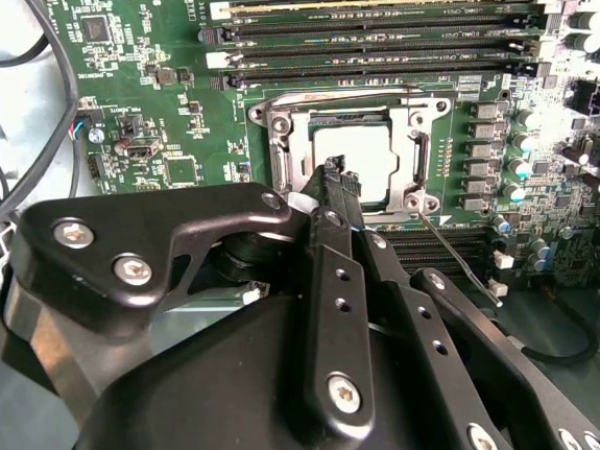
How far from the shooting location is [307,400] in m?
0.062

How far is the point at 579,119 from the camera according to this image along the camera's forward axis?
0.688 ft

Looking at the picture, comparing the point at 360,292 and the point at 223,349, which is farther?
the point at 360,292

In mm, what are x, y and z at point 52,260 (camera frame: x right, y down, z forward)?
(-40, 6, 67)

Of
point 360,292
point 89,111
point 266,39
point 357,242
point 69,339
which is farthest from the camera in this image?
point 89,111

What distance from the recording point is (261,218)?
106 millimetres

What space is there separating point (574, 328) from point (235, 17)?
0.799 feet

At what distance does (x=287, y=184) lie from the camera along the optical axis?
0.223 meters

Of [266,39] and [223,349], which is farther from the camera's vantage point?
[266,39]

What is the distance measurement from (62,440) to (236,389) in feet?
0.568

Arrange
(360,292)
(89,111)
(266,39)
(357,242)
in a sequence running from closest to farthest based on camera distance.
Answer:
(360,292), (357,242), (266,39), (89,111)

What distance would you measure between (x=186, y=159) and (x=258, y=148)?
40mm

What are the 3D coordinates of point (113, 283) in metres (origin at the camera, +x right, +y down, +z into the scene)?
(-0.031, 0.010, 0.068)

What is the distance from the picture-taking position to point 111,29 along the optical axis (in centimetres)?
19.3

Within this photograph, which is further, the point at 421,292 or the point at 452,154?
the point at 452,154

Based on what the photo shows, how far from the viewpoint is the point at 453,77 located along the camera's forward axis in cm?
20.1

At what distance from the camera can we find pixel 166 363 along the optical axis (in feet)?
0.213

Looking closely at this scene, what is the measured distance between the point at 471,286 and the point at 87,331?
0.787ft

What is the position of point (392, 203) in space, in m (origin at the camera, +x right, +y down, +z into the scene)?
(0.051, -0.012, 0.227)

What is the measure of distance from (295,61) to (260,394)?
166 millimetres

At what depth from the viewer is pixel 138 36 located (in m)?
0.194

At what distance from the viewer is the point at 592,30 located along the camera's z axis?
0.603 feet

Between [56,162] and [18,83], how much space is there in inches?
1.83
